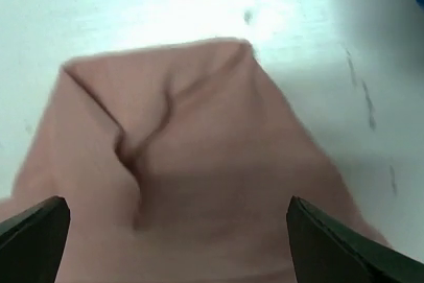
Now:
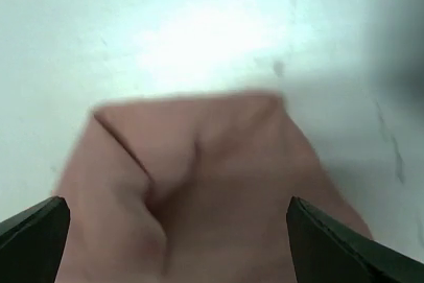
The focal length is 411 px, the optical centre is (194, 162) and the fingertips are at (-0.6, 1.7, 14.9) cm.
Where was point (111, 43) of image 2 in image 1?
out of view
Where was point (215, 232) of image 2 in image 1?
[190, 182]
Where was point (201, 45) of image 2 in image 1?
out of view
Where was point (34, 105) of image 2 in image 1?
[5, 63]
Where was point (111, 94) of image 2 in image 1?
[81, 48]
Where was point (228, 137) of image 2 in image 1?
[199, 86]
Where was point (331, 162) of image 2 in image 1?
[304, 110]
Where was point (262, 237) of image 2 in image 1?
[237, 187]
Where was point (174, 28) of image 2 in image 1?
out of view
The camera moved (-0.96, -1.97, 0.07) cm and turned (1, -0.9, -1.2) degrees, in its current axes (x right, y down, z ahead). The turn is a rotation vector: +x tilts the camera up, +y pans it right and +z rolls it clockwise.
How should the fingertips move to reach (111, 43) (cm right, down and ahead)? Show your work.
Match in image 1: out of view, so can't triangulate
Estimated depth ≈ 19.2 cm
Right of the camera = (x - centre x) × depth / focal length = (111 - 194) × 19.2 / 411 = -3.9 cm
Down from the camera = (y - centre y) × depth / focal length = (43 - 162) × 19.2 / 411 = -5.6 cm
From the fingertips = (right, down, depth) - fingertips = (-3.9, -5.6, 19.2) - (-0.6, 1.7, 14.9) = (-3.3, -7.3, 4.3) cm
If I closed now, would that point be between the fingertips? no
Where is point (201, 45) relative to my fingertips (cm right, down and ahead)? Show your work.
Match in image 1: out of view, so can't triangulate
Estimated depth ≈ 18.6 cm
Right of the camera = (x - centre x) × depth / focal length = (201 - 194) × 18.6 / 411 = 0.3 cm
Down from the camera = (y - centre y) × depth / focal length = (45 - 162) × 18.6 / 411 = -5.3 cm
From the fingertips = (right, down, depth) - fingertips = (0.3, -5.3, 18.6) - (-0.6, 1.7, 14.9) = (0.9, -7.0, 3.7) cm
If I closed now, would that point be between the fingertips? no
